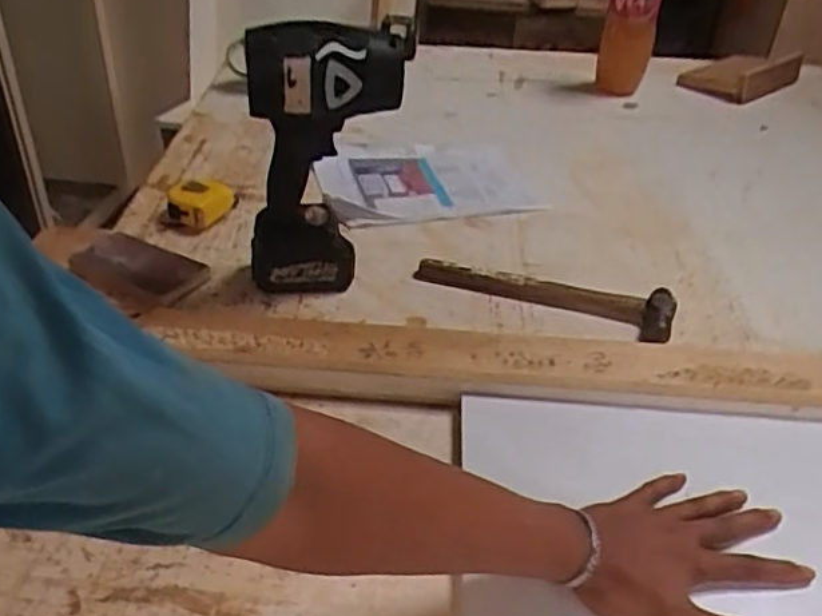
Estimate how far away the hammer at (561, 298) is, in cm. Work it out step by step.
Opposite edges: (414, 279), (676, 311)
Actual size across the line of sight ≈ 29.4 cm
Size in pixels = √((676 − 414)² + (311 − 279)²) = 264 px
Focal length ≈ 780 px
Distance = focal length × actual size / size in pixels = 780 × 29.4 / 264 = 86.9 cm
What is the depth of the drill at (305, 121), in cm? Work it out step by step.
Opposite edges: (330, 21), (338, 292)
Actual size across the line of sight ≈ 28.5 cm
Size in pixels = √((338 − 330)² + (292 − 21)²) = 271 px
Distance = focal length × actual size / size in pixels = 780 × 28.5 / 271 = 82.0 cm
